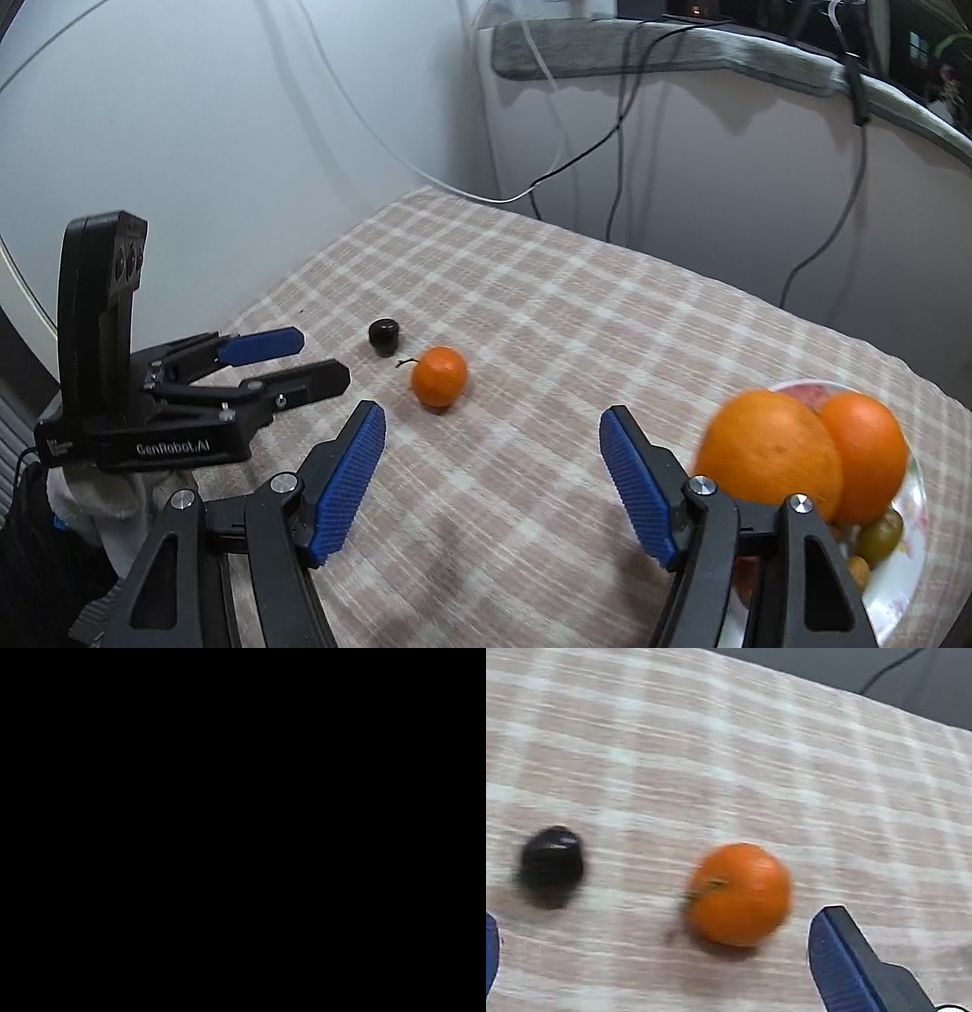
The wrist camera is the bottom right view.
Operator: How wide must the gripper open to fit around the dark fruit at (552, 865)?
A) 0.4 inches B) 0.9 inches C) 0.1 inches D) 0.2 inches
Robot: B)
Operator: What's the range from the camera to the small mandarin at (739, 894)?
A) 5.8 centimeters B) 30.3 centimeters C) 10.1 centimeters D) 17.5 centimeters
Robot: D)
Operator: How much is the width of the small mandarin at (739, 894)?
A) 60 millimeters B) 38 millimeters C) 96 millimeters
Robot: B)
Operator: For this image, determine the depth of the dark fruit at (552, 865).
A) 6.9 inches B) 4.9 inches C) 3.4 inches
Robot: A)
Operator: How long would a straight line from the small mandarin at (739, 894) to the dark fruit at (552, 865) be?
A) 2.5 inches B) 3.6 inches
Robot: A)
